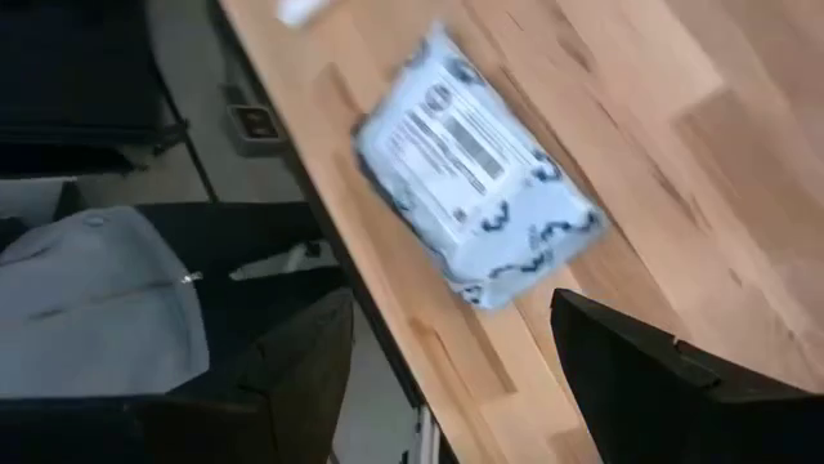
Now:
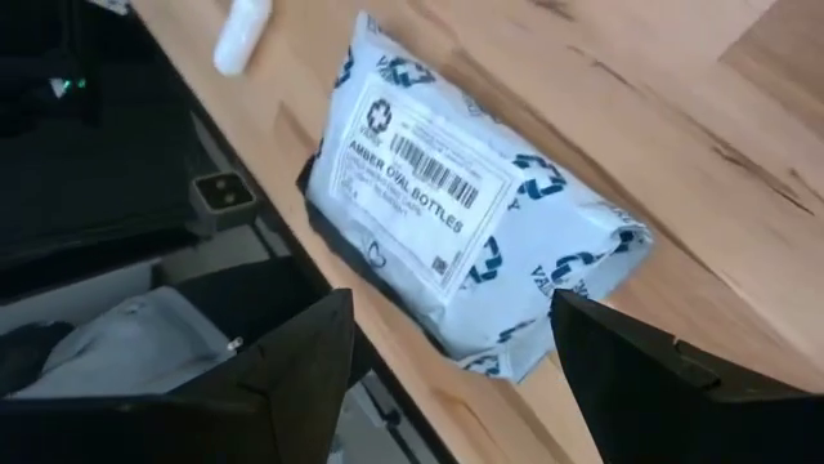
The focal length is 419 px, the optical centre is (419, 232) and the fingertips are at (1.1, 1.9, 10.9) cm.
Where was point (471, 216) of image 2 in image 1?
[494, 185]
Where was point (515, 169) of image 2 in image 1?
[533, 159]
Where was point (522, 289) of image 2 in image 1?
[517, 240]
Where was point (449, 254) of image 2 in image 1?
[470, 208]
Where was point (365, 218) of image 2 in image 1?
[404, 170]
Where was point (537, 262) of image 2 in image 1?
[533, 222]
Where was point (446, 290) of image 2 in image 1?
[461, 234]
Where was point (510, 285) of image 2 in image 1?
[510, 236]
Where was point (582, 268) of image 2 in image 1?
[560, 234]
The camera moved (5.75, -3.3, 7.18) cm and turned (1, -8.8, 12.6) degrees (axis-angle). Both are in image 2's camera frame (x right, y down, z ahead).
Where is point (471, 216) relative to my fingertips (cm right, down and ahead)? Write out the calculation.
Same point in image 1: (494, 185)
Lens distortion: small
Without the rotation = (494, 185) rotated by (-1, 8.8, -12.6) degrees = (550, 168)
Parallax in x = 550 - 471 = 79 px
Pixels from centre = 550 - 419 = 131 px
Depth = (focal length · move right - pixels from centre · move ahead) / parallax = (419 · 5.75 - 131 · 7.18) / 79 = (2409.25 - 940.58) / 79 = 1468.67 / 79 = 18.6 cm
Right of the camera = (x - centre x) · depth / focal length = (471 - 419) · 18.6 / 419 = 2.3 cm
Down from the camera = (y - centre y) · depth / focal length = (216 - 232) · 18.6 / 419 = -0.7 cm
From the fingertips = (right, down, depth) - fingertips = (2.3, -0.7, 18.6) - (1.1, 1.9, 10.9) = (1.2, -2.6, 7.7) cm
Between the fingers? no
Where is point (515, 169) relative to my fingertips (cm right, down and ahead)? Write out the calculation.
Same point in image 1: (533, 159)
Lens distortion: small
Without the rotation = (533, 159) rotated by (-1, 8.8, -12.6) degrees = (585, 131)
Parallax in x = 585 - 515 = 70 px
Pixels from centre = 585 - 419 = 166 px
Depth = (focal length · move right - pixels from centre · move ahead) / parallax = (419 · 5.75 - 166 · 7.18) / 70 = (2409.25 - 1191.88) / 70 = 1217.37 / 70 = 17.4 cm
Right of the camera = (x - centre x) · depth / focal length = (515 - 419) · 17.4 / 419 = 4.0 cm
Down from the camera = (y - centre y) · depth / focal length = (169 - 232) · 17.4 / 419 = -2.6 cm
From the fingertips = (right, down, depth) - fingertips = (4.0, -2.6, 17.4) - (1.1, 1.9, 10.9) = (2.9, -4.5, 6.5) cm
Between the fingers? no
